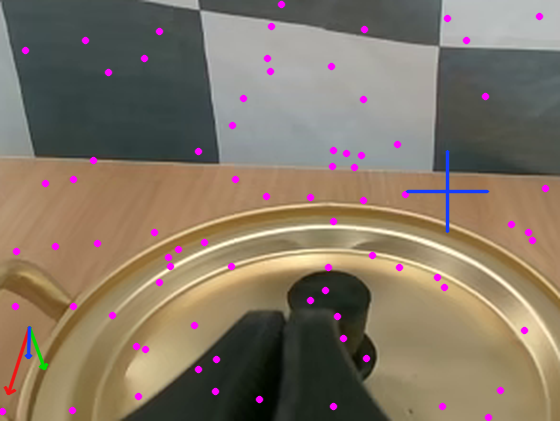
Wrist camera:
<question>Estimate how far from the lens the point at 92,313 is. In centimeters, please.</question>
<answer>around 25.5 cm</answer>
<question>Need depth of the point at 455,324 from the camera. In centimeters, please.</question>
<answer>around 24.6 cm</answer>
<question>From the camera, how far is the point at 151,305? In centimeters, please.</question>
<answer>around 26.6 cm</answer>
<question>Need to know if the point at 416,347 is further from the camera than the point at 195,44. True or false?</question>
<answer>false</answer>
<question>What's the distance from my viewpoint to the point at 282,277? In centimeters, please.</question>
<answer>around 27.9 cm</answer>
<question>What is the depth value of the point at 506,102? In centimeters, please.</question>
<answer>around 43.7 cm</answer>
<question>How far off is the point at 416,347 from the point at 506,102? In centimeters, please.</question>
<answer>around 24.6 cm</answer>
